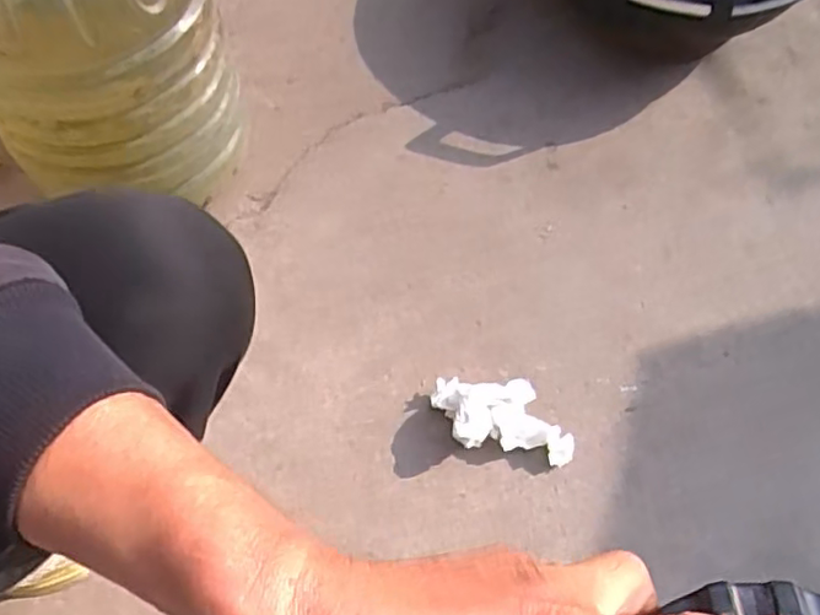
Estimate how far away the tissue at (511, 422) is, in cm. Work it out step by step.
Opposite edges: (430, 404), (572, 435)
Physical size: about 13.4 cm
Size in the image = sqrt((572 - 430)^2 + (435 - 404)^2) = 145 px
Focal length: about 730 px
Depth = focal length * physical size / size in the image = 730 * 13.4 / 145 = 67.5 cm
